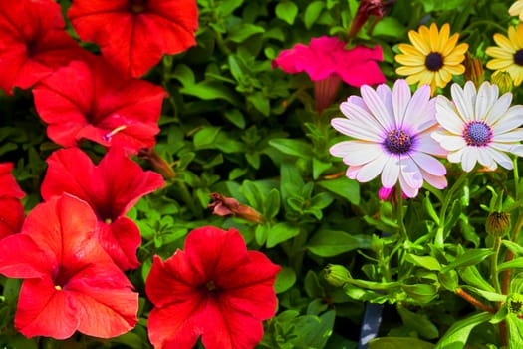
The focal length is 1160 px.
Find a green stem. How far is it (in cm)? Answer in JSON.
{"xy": [444, 209], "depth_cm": 59.0}
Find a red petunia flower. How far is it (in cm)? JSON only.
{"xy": [99, 106], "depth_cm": 70.8}
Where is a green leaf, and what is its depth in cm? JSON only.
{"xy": [337, 243], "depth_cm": 66.8}
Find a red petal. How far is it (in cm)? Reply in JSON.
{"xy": [214, 252], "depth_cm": 61.8}
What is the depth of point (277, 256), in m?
0.696
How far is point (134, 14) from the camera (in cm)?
71.9
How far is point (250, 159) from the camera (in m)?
0.724
